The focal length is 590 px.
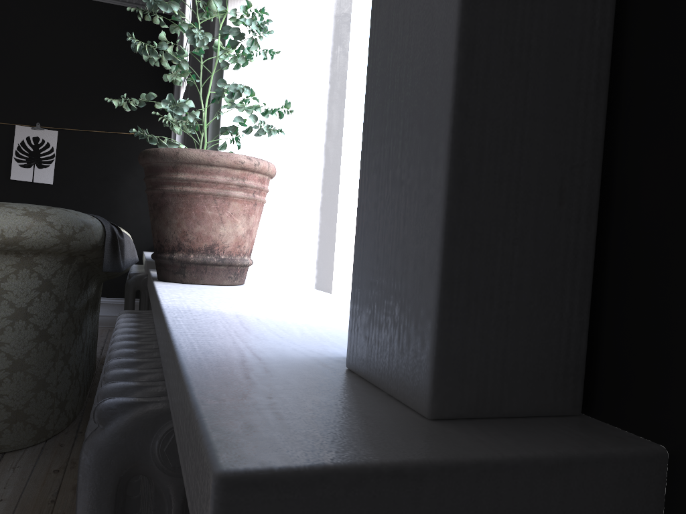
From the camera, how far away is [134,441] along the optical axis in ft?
2.46

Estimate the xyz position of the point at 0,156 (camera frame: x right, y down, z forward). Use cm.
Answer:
(-356, -117, 616)

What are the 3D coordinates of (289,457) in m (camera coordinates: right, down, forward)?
(-0.03, 0.10, 0.33)

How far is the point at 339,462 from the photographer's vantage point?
12.7 inches

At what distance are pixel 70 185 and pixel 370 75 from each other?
21.6 feet

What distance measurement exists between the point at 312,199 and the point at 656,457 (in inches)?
71.1

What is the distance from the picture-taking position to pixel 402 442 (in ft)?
1.20

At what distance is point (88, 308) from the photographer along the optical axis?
3.34 m

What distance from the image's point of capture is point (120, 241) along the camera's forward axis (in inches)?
120

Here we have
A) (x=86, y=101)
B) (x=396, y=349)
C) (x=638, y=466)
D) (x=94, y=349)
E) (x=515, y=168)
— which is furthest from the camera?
(x=86, y=101)

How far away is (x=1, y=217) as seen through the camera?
7.99 feet

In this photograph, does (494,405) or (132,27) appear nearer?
(494,405)

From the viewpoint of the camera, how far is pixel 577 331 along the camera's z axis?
46 centimetres

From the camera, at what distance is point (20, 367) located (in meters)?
2.71

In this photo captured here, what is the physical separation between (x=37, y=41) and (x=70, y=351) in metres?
4.59

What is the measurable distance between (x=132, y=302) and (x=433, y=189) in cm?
329

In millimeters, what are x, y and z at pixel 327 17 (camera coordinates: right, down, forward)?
(-56, -896, 2112)

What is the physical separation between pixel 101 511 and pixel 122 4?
685cm

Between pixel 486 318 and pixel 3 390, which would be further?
pixel 3 390

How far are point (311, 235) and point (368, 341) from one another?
1.62 meters

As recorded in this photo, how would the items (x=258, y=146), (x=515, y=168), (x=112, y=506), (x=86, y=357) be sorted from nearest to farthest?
(x=515, y=168)
(x=112, y=506)
(x=258, y=146)
(x=86, y=357)

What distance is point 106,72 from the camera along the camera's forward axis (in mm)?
6452

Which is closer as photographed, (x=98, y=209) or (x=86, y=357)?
(x=86, y=357)
